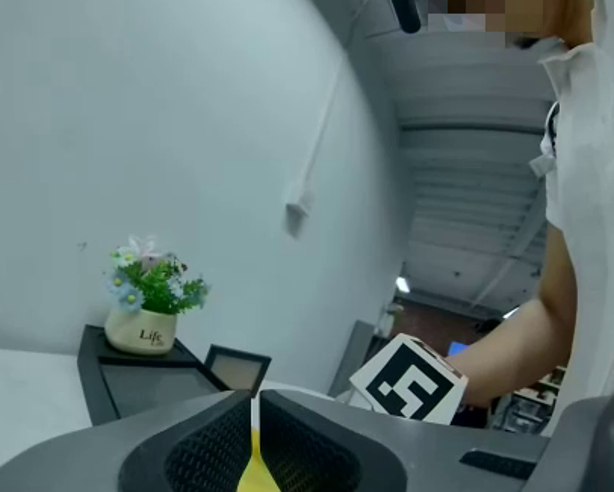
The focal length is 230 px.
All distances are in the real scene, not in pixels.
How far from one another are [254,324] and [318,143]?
697 mm

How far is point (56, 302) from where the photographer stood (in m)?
0.24

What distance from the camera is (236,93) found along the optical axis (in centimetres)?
53.4

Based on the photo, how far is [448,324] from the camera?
167.52 inches

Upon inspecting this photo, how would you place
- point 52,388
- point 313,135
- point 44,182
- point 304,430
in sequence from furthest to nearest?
point 313,135
point 44,182
point 52,388
point 304,430

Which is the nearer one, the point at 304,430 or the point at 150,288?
the point at 304,430

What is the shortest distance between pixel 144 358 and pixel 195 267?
0.838 ft

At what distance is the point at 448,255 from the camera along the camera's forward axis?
11.486 ft

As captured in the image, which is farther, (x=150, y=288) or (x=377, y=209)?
(x=377, y=209)

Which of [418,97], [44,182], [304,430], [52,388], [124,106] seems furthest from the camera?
[418,97]

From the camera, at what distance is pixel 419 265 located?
4075 millimetres

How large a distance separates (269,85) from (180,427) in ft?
2.60

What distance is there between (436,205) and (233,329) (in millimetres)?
2914

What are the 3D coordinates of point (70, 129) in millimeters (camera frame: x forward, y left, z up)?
(244, 381, 224)

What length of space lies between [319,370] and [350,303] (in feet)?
1.43

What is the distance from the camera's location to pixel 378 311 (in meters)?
2.05

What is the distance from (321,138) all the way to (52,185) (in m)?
0.85

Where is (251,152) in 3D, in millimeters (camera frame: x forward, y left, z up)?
(603, 141, 261)

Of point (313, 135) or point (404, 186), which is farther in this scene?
point (404, 186)

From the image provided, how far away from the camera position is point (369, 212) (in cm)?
141.8

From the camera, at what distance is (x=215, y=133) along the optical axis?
19.65 inches

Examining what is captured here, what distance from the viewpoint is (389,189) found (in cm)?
172.0

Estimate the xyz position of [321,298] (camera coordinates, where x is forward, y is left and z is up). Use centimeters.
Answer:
(105.8, -7.1, -24.3)
